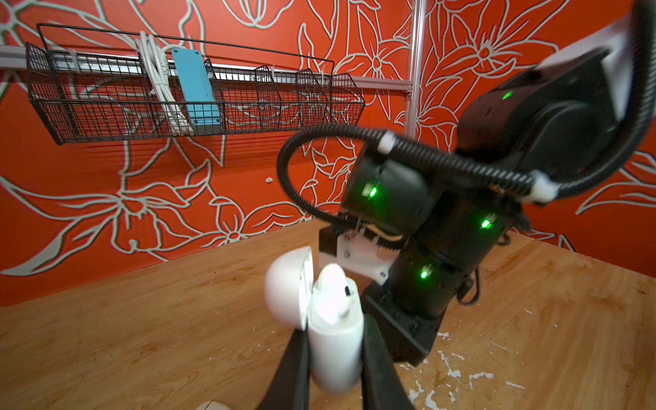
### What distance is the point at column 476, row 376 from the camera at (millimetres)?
290 mm

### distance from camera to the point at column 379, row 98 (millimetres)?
817 mm

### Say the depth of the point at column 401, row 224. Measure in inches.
6.7 in

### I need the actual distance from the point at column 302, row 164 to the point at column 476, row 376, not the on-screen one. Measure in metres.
0.594 m

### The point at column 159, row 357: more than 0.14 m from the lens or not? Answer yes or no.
yes

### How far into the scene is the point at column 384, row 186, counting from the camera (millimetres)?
163 mm

